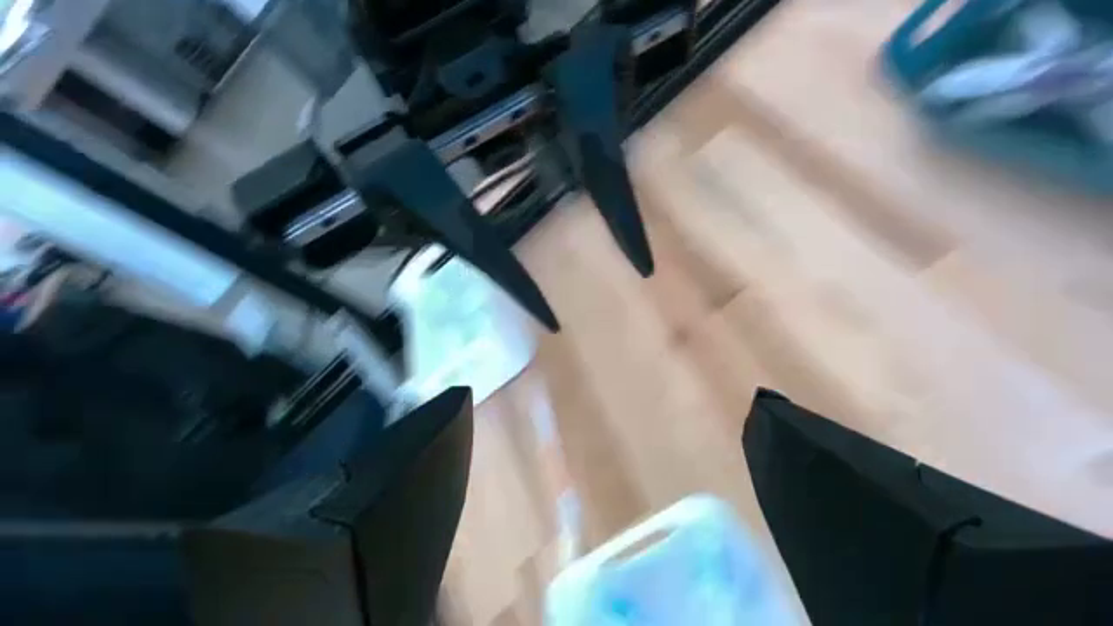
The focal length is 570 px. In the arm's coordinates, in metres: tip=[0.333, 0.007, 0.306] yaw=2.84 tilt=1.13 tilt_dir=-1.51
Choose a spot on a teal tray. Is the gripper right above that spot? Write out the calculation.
Teal tray: pixel (1037, 145)
Spot straight below the gripper: below the picture
Gap right in the picture ≈ 0.172 m
Gap up in the picture ≈ 0.276 m
Picture right, in the arm's axes = (cos(yaw), sin(yaw)) = (cos(2.84), sin(2.84)) = (-0.955, 0.297)
Picture up, in the arm's axes = (-sin(yaw), cos(yaw)) = (-0.297, -0.955)
Move = gap right × picture right + gap up × picture up = 0.172 × (-0.955, 0.297) + 0.276 × (-0.297, -0.955) = (-0.246, -0.212) m
Target = tip + move = (0.333, 0.007) + (-0.246, -0.212) = (0.087, -0.205) m
Length of the move = √((-0.246)² + (-0.212)²) = 0.325 m
Lined up (within 0.02 m)? 0.325 ≥ 0.02, so no
